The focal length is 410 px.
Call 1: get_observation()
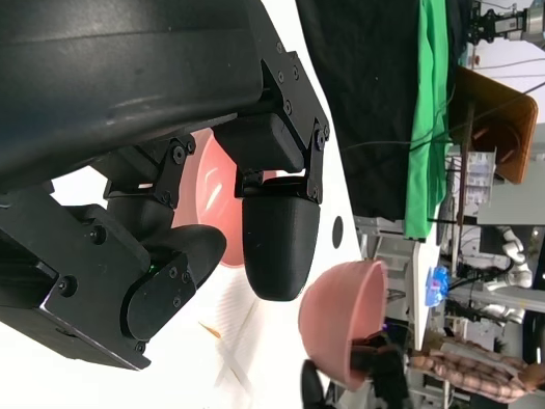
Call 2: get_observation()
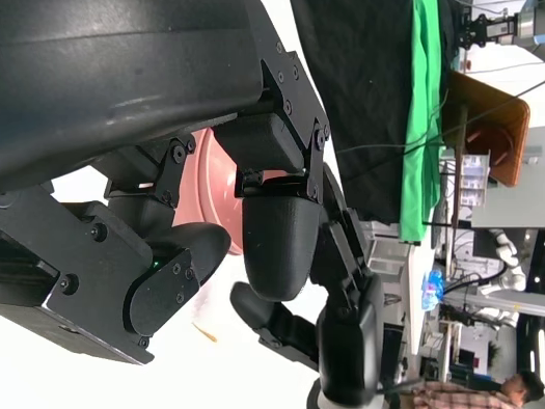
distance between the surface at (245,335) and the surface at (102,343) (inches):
16
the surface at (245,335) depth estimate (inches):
18
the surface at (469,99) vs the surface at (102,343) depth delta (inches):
41
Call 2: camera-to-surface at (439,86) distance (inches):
43
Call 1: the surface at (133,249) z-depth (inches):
4
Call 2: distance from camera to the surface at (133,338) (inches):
4
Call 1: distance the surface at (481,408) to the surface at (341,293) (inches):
111
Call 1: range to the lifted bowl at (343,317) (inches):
13
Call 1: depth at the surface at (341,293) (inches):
13
